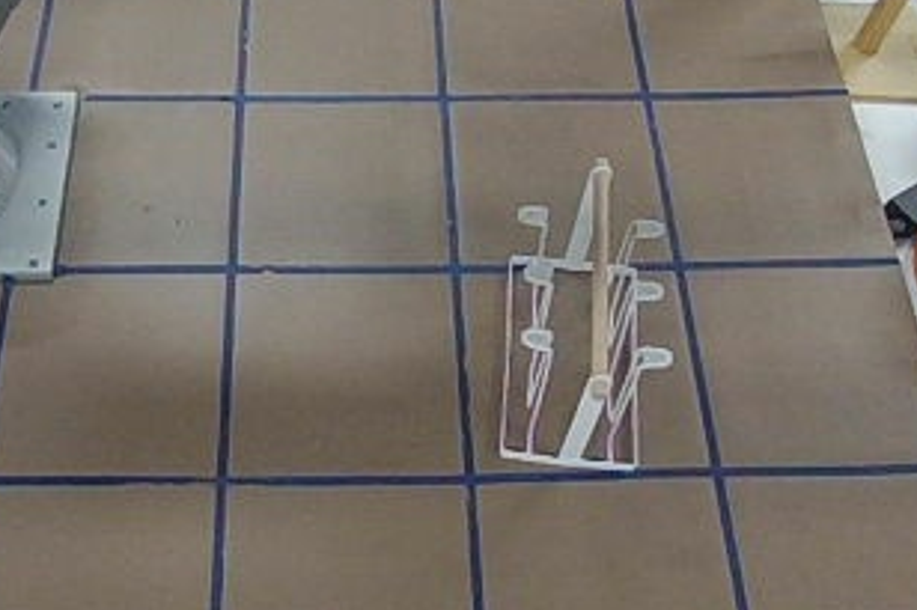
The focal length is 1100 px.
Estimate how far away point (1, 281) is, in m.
1.176
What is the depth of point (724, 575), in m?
1.010
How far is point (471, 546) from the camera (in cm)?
102.5
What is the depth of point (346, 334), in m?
1.141
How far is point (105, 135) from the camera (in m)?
1.271
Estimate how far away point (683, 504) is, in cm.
104.6
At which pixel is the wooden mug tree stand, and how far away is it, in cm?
(891, 55), 140.7 cm
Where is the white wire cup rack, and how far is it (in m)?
(567, 316), 1.145 m
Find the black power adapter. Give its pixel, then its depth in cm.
(906, 212), 125.5 cm
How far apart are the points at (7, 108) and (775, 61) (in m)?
0.911
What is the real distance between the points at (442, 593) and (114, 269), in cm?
48.6
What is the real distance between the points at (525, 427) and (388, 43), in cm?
53.2
